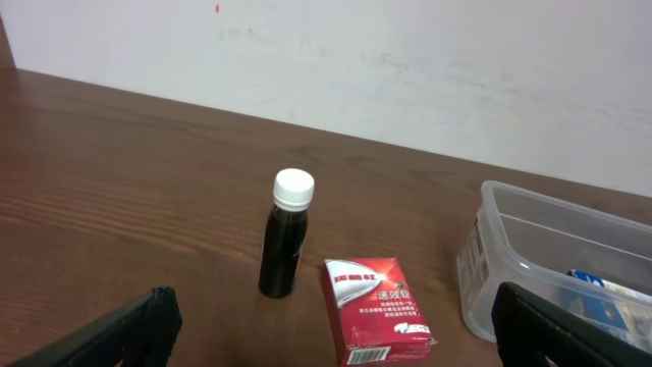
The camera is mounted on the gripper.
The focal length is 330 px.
In the plane normal to the approach direction, the tool must move to align with the red carton at <381, 331> by 4 centimeters right and 13 centimeters down.
The left/right gap between the gripper fingers and the dark bottle at <286, 228> measures 3 centimeters left.
The camera is separated from the red carton at <381, 331> by 24 centimeters.
